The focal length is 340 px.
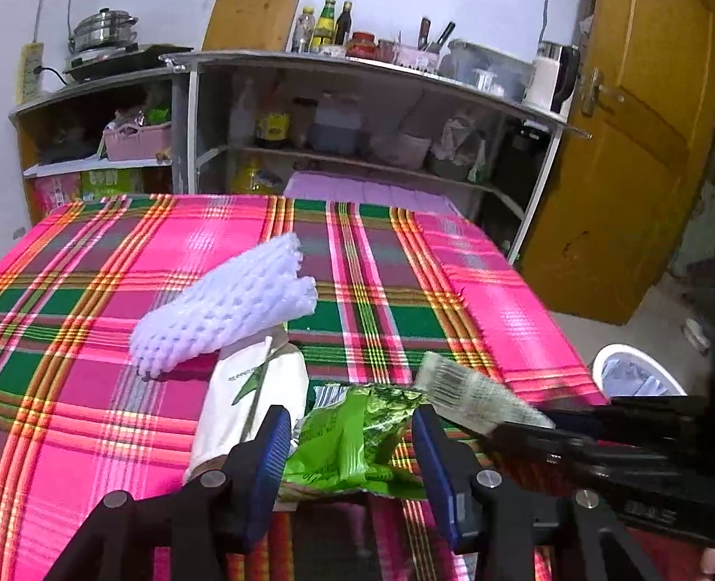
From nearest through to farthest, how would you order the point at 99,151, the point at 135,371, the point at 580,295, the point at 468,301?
the point at 135,371, the point at 468,301, the point at 99,151, the point at 580,295

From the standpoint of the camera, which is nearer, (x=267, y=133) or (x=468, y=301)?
(x=468, y=301)

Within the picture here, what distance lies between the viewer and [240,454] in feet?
0.275

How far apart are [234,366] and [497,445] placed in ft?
0.455

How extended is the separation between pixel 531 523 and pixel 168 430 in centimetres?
16.3

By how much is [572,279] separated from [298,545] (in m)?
1.423

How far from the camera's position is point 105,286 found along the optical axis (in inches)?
8.77

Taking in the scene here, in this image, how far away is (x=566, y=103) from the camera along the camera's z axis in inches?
28.30

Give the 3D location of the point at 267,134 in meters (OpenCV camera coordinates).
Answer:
(-0.302, -0.538, 1.057)

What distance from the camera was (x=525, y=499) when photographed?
6.1 cm

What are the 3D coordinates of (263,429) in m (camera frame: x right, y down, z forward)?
(-0.030, 0.043, 0.098)

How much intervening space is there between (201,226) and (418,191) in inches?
37.46

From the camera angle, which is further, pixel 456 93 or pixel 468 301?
pixel 456 93

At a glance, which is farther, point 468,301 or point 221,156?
point 221,156

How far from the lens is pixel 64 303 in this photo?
197 millimetres

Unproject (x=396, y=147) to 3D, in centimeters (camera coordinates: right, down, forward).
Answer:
(13.4, -49.3, 109.8)

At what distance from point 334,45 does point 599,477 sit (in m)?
1.242

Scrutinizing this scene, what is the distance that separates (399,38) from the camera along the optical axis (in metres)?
0.989

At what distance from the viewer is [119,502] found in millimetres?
55

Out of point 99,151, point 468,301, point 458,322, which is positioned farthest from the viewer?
point 99,151

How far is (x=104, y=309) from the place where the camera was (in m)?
0.202

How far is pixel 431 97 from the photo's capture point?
1124 millimetres

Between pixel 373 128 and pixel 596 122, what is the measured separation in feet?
2.650
